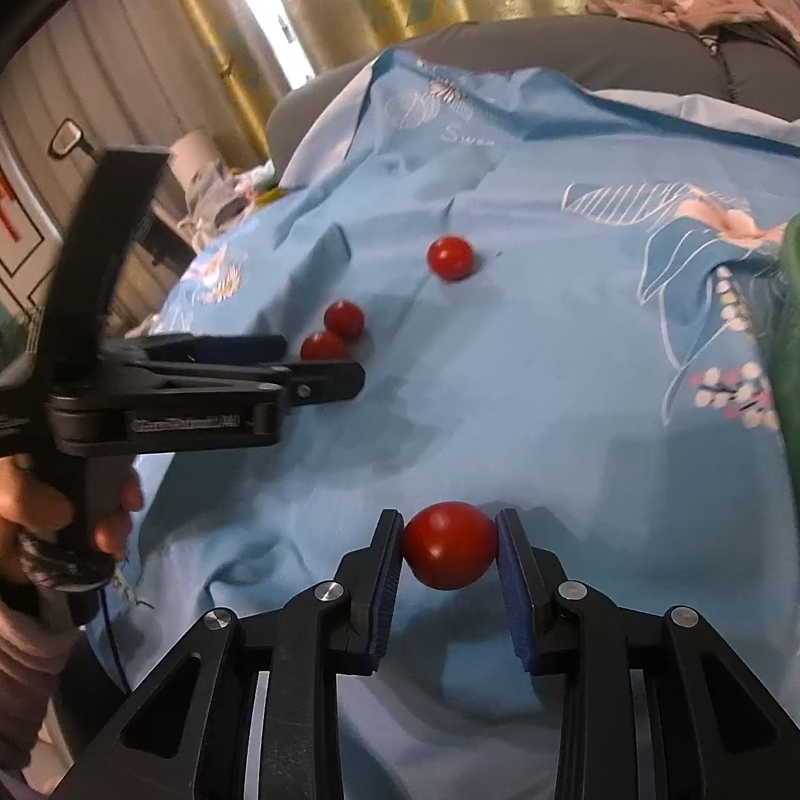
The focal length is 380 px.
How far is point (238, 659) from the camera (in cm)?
6.0
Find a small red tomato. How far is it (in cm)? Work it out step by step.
Position in the image: (449, 543)
Edges: (411, 568), (490, 519)
Apparent size = √((490 - 411)² + (568 - 519)²) = 93 px
Real size ≈ 2.8 cm
Distance from the camera = focal length · real size / apparent size = 380 · 2.8 / 93 = 11.4 cm
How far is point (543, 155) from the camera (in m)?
0.33
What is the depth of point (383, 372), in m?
0.21
